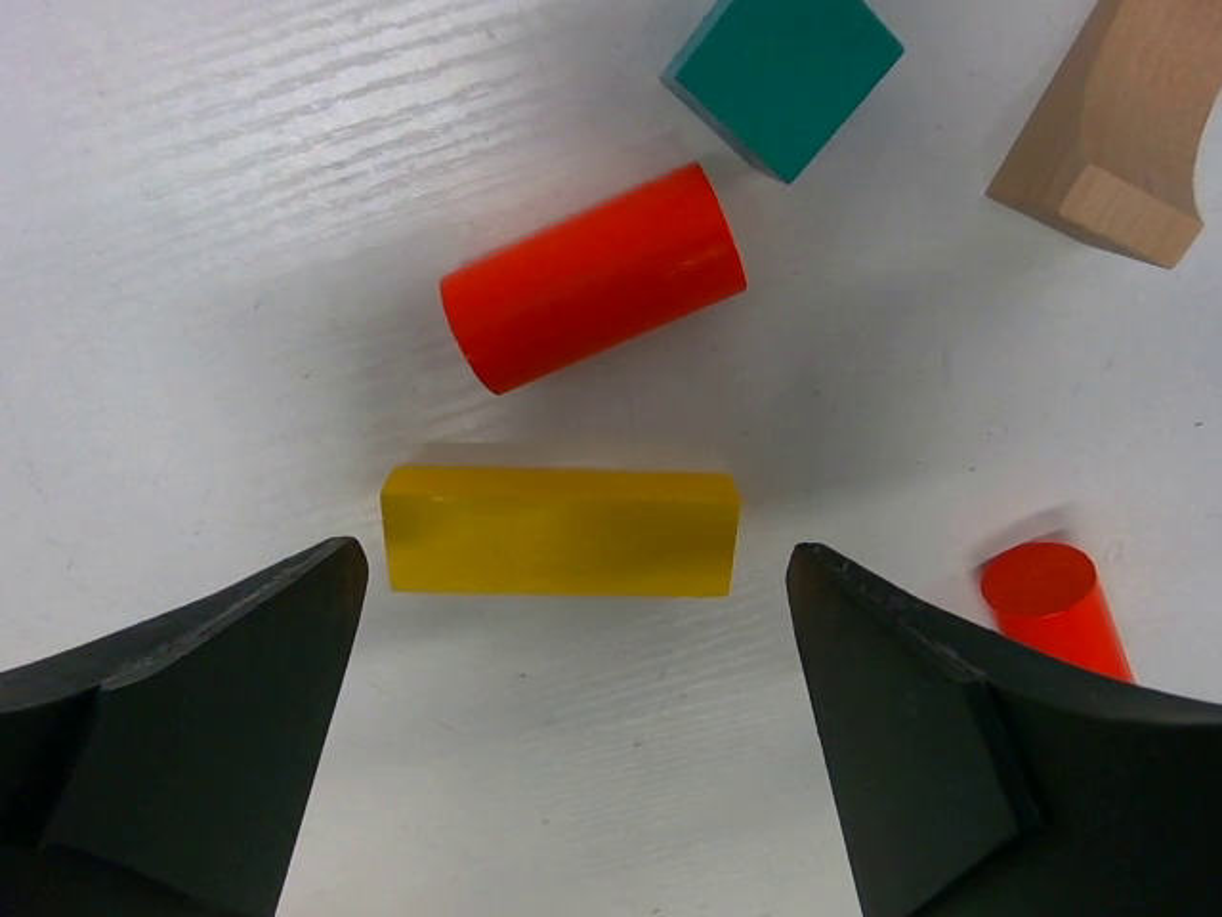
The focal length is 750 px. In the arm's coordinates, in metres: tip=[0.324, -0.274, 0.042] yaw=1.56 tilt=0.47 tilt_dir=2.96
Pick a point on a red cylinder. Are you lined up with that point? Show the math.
Red cylinder: at (642, 258)
Going straight down, the gripper lands at: (574, 538)
Offset right in the picture ≈ 0.011 m
Offset up in the picture ≈ 0.058 m
Picture right, in the arm's axes = (cos(yaw), sin(yaw)) = (cos(1.56), sin(1.56)) = (0.011, 1.000)
Picture up, in the arm's axes = (-sin(yaw), cos(yaw)) = (-1.000, 0.011)
Move = offset right × picture right + offset up × picture up = 0.011 × (0.011, 1.000) + 0.058 × (-1.000, 0.011) = (-0.058, 0.012) m
New position = tip + move = (0.324, -0.274) + (-0.058, 0.012) = (0.266, -0.262) m
Length of the move = √((-0.058)² + 0.012²) = 0.059 m
Lined up (within 0.02 m)? 0.059 ≥ 0.02, so no
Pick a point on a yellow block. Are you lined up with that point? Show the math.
Yellow block: at (468, 530)
Going straight down, the gripper lands at: (574, 538)
Offset right in the picture ≈ -0.022 m
Offset up in the picture ≈ 0.002 m
Picture right, in the arm's axes = (cos(yaw), sin(yaw)) = (cos(1.56), sin(1.56)) = (0.011, 1.000)
Picture up, in the arm's axes = (-sin(yaw), cos(yaw)) = (-1.000, 0.011)
Move = offset right × picture right + offset up × picture up = -0.022 × (0.011, 1.000) + 0.002 × (-1.000, 0.011) = (-0.002, -0.022) m
New position = tip + move = (0.324, -0.274) + (-0.002, -0.022) = (0.322, -0.296) m
Length of the move = √((-0.002)² + (-0.022)²) = 0.022 m
Lined up (within 0.02 m)? 0.022 ≥ 0.02, so no
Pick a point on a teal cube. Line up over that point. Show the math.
Teal cube: at (774, 71)
Going straight down, the gripper lands at: (574, 538)
Offset right in the picture ≈ 0.030 m
Offset up in the picture ≈ 0.085 m
Picture right, in the arm's axes = (cos(yaw), sin(yaw)) = (cos(1.56), sin(1.56)) = (0.011, 1.000)
Picture up, in the arm's axes = (-sin(yaw), cos(yaw)) = (-1.000, 0.011)
Move = offset right × picture right + offset up × picture up = 0.030 × (0.011, 1.000) + 0.085 × (-1.000, 0.011) = (-0.085, 0.031) m
New position = tip + move = (0.324, -0.274) + (-0.085, 0.031) = (0.239, -0.243) m
Length of the move = √((-0.085)² + 0.031²) = 0.090 m
Already lined up (within 0.02 m)? 0.090 ≥ 0.02, so no
